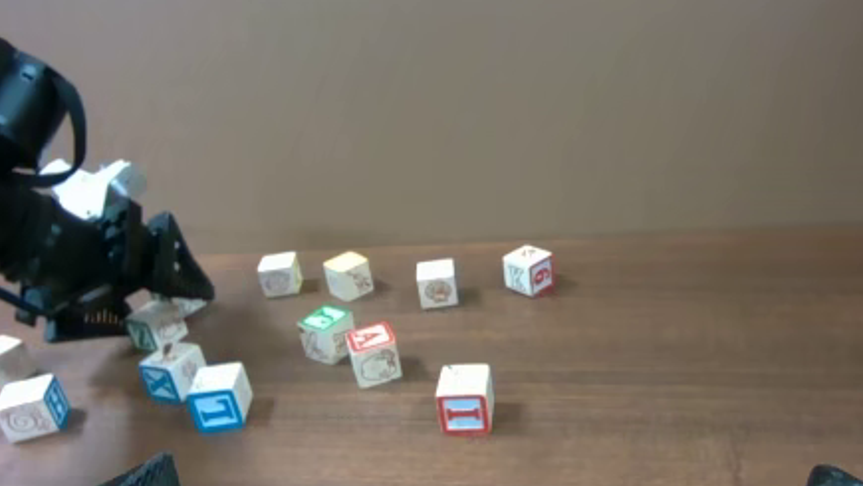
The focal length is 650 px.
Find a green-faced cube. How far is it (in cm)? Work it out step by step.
Location: (326, 324)
Edges: (318, 359), (330, 307)
Span in the image = √((330 − 318)² + (359 − 307)²) = 53 px
True span ≈ 3.9 cm
Distance from the camera = focal length × true span ÷ span in the image = 650 × 3.9 ÷ 53 = 47.8 cm
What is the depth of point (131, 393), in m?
0.461
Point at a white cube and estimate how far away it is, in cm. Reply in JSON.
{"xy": [0, 362], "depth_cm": 47.6}
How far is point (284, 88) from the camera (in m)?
0.597
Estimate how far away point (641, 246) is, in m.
0.590
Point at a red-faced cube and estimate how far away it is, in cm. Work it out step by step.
Location: (528, 262)
Edges: (504, 271), (554, 271)
Span in the image = 554 − 504 = 50 px
True span ≈ 4.1 cm
Distance from the camera = focal length × true span ÷ span in the image = 650 × 4.1 ÷ 50 = 53.3 cm
